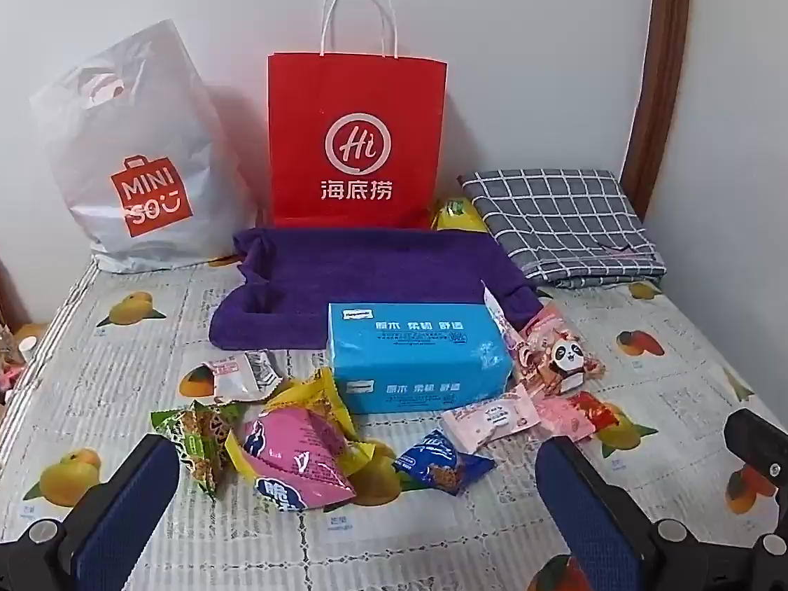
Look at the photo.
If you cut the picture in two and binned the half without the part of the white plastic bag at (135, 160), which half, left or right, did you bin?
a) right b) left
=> a
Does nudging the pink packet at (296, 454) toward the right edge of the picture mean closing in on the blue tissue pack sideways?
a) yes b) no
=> a
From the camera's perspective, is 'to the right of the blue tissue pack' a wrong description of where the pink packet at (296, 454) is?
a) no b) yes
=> b
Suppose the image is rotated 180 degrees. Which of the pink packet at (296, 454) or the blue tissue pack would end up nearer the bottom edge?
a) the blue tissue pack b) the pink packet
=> a
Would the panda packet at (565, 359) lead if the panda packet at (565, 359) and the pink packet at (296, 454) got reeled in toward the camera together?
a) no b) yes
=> a
